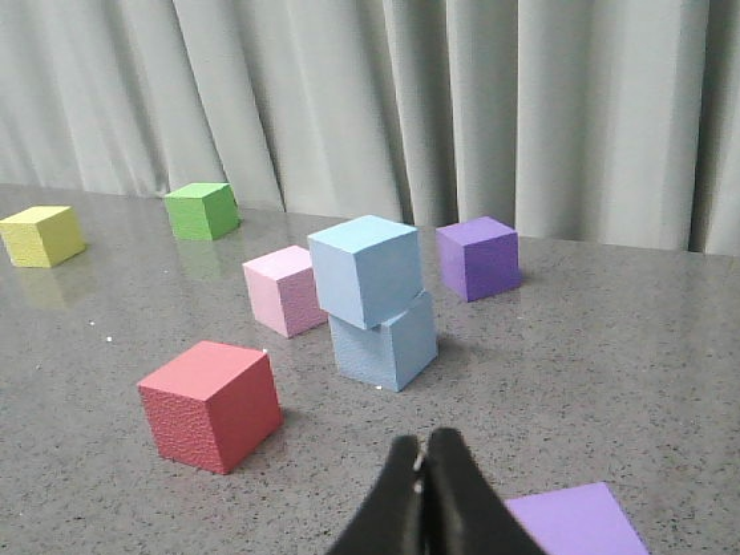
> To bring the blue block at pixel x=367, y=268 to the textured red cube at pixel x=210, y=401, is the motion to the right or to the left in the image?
left
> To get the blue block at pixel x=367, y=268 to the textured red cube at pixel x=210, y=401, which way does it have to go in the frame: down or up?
down
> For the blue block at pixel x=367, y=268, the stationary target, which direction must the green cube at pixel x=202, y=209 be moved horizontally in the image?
right
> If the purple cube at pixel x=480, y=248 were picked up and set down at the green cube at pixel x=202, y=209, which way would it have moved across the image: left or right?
left
